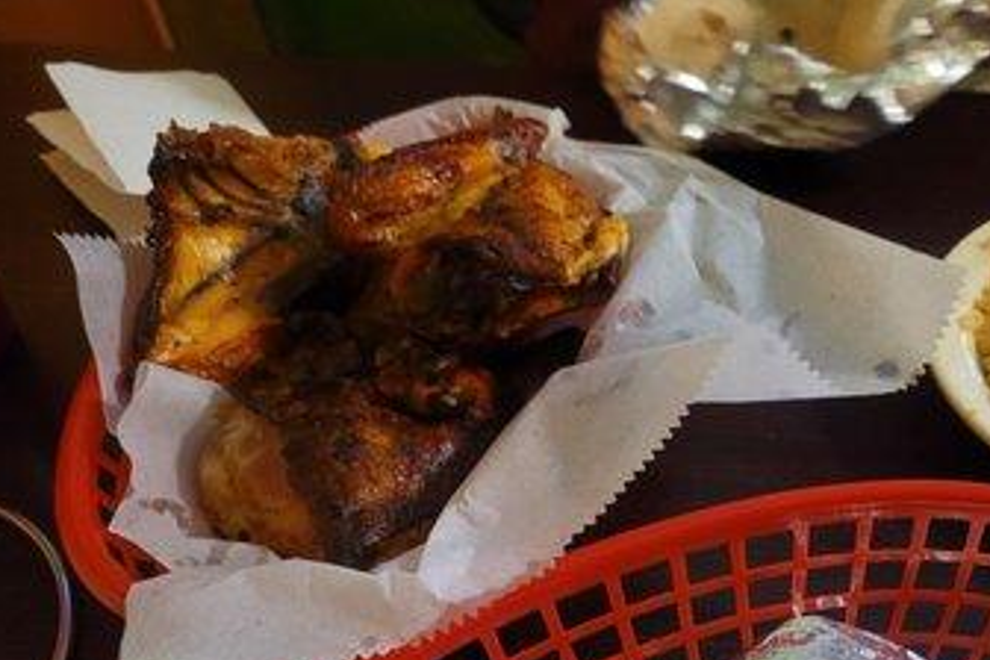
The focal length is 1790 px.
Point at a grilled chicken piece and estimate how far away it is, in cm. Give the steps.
Location: (346, 452)
Edge pixels: (201, 496), (499, 402)
Size in the image = √((499 − 201)² + (496 − 402)²) = 312 px
True size ≈ 7.4 cm
Depth = focal length × true size ÷ size in the image = 1790 × 7.4 ÷ 312 = 42.5 cm
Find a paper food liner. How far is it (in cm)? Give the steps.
Location: (558, 452)
Edge pixels: (134, 593), (929, 257)
Size in the image = √((929 − 134)² + (593 − 257)²) = 863 px
True size ≈ 21.1 cm
Depth = focal length × true size ÷ size in the image = 1790 × 21.1 ÷ 863 = 43.8 cm
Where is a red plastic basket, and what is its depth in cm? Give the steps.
Location: (95, 499)
Edge pixels: (81, 375), (113, 611)
Size in the image = √((113 − 81)² + (611 − 375)²) = 238 px
True size ≈ 5.8 cm
Depth = focal length × true size ÷ size in the image = 1790 × 5.8 ÷ 238 = 43.6 cm
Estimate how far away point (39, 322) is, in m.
0.546
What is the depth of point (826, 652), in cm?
40.0
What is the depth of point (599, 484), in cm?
42.1
